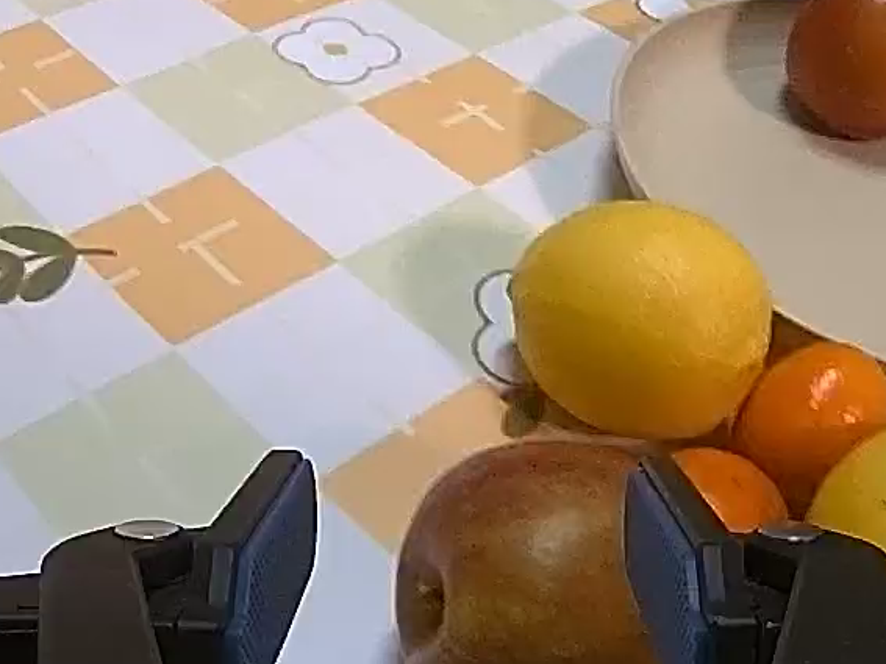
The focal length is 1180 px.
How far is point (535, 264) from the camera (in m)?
0.276
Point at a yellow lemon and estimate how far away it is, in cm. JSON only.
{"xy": [639, 308], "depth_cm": 25.8}
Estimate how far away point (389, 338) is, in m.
0.305
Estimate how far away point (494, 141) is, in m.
0.378
